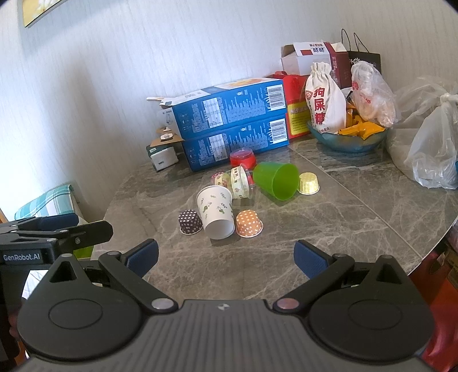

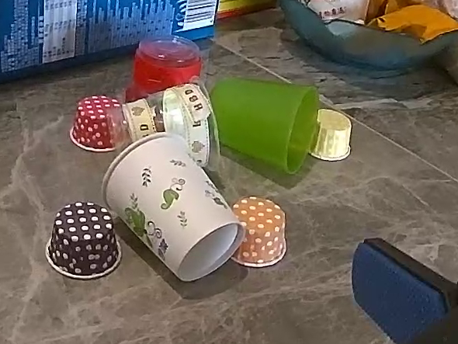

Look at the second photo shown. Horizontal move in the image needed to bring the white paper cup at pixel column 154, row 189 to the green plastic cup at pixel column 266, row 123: right.
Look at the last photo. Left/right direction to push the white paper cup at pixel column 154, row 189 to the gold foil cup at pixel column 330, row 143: right.
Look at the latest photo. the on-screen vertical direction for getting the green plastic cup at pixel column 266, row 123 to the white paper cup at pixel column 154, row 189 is down
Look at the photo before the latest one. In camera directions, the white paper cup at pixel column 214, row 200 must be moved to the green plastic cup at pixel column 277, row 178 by 12.0 centimeters right, 4.1 centimeters up and 3.1 centimeters forward.
